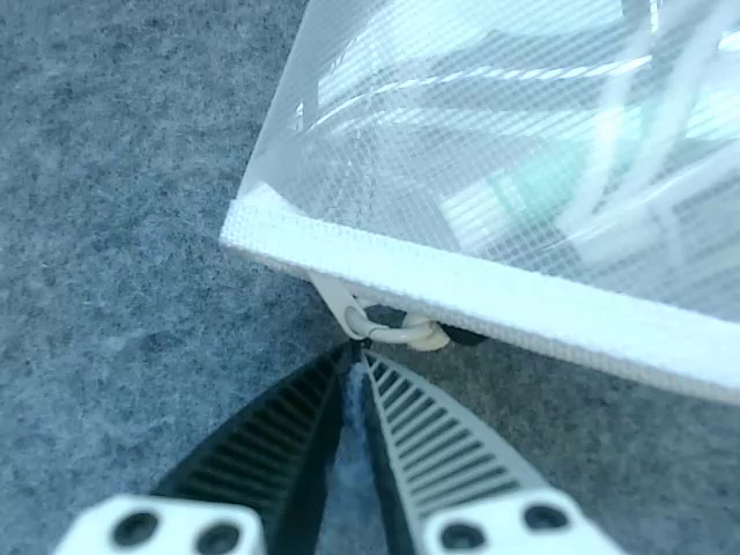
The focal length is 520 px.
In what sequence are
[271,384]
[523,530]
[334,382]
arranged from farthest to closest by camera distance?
[271,384] → [334,382] → [523,530]

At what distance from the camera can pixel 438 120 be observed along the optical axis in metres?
0.133

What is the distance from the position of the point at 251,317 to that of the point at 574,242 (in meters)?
0.085

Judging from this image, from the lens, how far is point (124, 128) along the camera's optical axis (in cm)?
15.1

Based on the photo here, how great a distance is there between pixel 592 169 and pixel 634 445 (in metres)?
0.066

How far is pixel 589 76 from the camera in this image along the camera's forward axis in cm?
12.6

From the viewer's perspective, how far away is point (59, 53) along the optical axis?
0.155m

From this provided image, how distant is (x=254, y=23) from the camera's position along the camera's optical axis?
0.469 ft

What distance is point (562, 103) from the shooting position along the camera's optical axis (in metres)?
0.127

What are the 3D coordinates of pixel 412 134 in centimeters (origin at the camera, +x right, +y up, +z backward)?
(1.1, 3.7, -13.5)

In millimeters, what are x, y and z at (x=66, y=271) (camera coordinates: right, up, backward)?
(-89, 2, -155)

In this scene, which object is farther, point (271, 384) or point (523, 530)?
point (271, 384)

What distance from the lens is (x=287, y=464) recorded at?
94mm

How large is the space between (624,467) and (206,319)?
0.371 feet

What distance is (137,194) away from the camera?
0.150 metres

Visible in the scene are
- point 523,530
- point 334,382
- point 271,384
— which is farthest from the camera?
point 271,384

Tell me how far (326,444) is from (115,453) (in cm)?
7.6

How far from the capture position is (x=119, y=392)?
15.1cm

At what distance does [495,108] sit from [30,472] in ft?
0.554

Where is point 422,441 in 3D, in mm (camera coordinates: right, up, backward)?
(10, -30, -96)

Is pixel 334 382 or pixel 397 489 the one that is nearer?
pixel 397 489

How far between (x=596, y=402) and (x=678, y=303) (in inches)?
1.17

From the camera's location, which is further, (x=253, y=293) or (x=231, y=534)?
(x=253, y=293)
